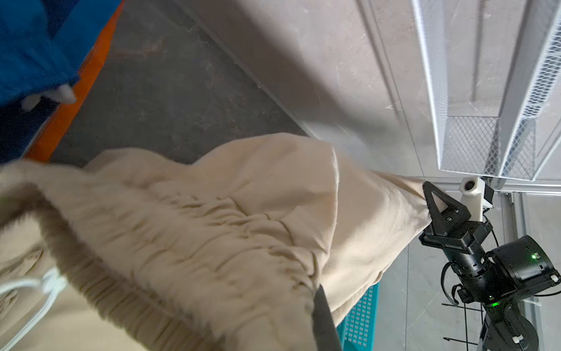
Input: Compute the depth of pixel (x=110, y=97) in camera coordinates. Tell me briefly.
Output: It's about 28.2 cm away.
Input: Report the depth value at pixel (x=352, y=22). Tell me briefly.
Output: That's 33.0 cm.
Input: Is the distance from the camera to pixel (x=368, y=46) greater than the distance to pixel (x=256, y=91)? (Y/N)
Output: N.
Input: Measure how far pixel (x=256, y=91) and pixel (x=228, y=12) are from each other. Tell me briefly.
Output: Just about 13.0 cm.
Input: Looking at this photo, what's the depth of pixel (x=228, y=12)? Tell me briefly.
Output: I'd say 36.0 cm.
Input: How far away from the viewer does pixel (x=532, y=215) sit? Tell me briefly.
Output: 66.2 cm from the camera.
